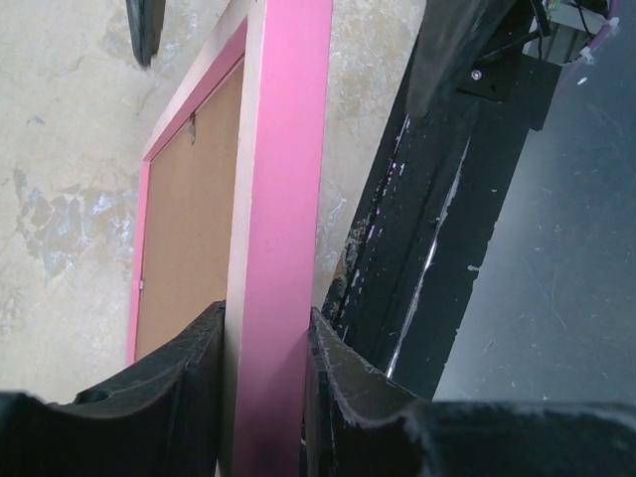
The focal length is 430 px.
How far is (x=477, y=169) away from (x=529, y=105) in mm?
79

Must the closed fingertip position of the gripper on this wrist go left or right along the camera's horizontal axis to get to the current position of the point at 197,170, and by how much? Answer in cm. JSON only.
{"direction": "left", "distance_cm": 4.2}

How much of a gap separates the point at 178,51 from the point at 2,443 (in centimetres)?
45.1

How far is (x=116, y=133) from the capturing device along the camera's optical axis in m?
0.412

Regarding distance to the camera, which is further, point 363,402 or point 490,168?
point 490,168

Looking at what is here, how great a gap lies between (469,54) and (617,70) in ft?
1.303

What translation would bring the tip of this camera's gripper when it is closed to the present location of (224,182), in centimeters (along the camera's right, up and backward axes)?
(-1.7, 4.7, -1.3)

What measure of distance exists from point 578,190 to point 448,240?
13.3 cm

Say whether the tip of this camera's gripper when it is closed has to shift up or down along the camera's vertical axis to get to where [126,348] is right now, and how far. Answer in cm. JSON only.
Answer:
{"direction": "down", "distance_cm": 8.2}

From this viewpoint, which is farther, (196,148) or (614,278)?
(614,278)

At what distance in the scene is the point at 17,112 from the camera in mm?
408

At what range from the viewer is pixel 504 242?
1.384 feet

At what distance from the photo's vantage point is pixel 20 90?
1.342 ft

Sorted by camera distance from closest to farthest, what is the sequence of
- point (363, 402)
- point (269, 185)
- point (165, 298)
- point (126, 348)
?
point (363, 402)
point (269, 185)
point (165, 298)
point (126, 348)

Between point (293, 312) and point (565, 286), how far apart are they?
39.3 cm

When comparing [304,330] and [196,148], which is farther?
[196,148]

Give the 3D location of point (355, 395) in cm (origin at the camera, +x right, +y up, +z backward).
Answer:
(0.6, -2.7, -7.4)

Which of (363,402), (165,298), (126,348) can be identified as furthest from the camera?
(126,348)

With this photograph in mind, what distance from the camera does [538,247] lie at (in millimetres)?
422

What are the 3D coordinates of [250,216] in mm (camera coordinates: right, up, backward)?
(-18, 6, -112)

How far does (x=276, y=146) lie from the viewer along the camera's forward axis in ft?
0.377

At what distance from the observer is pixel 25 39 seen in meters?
0.410

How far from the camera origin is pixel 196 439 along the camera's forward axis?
0.264 feet

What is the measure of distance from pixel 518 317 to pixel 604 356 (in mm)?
89

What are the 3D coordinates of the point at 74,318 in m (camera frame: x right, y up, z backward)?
(-0.244, -0.080, -0.407)

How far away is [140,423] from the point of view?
49 millimetres

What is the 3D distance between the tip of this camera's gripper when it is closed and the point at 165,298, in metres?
0.143
